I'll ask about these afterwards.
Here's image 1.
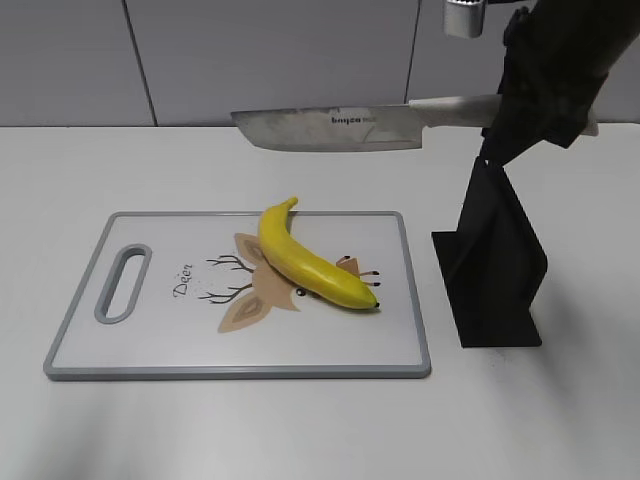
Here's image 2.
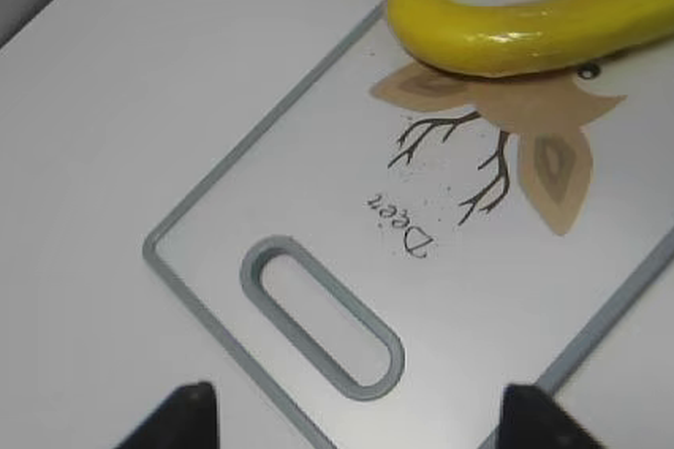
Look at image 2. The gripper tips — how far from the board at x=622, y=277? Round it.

0.29 m.

